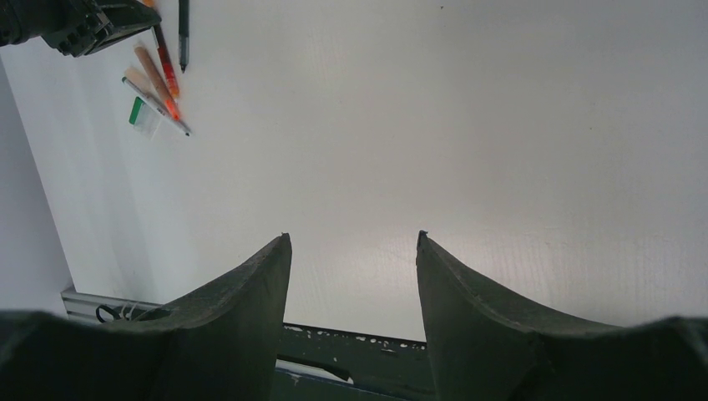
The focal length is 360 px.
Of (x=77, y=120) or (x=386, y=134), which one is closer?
(x=386, y=134)

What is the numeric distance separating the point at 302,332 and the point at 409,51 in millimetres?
315

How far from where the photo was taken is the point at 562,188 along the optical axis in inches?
9.98

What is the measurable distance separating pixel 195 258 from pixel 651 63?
0.50 m

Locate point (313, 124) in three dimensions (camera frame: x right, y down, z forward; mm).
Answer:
(-41, -72, 342)

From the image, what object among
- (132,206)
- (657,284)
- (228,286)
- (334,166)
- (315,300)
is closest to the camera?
(228,286)

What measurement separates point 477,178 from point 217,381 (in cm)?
24.9

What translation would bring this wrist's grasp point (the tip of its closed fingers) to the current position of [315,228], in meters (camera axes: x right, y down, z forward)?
(-0.041, 0.012, 0.220)

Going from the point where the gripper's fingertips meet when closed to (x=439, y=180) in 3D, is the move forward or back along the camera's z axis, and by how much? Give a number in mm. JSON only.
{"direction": "forward", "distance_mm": 146}

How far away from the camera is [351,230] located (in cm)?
34.8

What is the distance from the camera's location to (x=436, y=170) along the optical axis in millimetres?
295

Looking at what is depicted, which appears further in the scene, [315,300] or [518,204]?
[315,300]

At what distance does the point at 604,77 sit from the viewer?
22.8 centimetres

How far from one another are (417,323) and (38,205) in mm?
782

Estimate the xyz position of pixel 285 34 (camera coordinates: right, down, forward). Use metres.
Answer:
(-0.067, -0.155, 0.335)

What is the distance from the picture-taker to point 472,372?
0.08m

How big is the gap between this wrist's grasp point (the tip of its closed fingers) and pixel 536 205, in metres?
0.18

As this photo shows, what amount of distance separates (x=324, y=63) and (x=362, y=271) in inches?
7.76

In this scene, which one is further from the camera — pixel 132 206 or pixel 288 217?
pixel 132 206

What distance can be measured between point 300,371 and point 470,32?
396 millimetres

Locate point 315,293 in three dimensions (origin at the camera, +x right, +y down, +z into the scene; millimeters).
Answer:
(-45, 101, 391)

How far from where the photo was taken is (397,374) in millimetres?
359

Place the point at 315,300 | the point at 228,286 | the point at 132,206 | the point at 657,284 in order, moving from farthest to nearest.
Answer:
the point at 132,206 → the point at 315,300 → the point at 657,284 → the point at 228,286

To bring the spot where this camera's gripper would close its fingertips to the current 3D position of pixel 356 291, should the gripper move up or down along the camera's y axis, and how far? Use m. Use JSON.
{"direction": "down", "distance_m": 0.075}

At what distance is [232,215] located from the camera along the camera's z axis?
426mm

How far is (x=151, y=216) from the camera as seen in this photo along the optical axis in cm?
51.0

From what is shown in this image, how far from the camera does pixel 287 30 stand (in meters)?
0.33
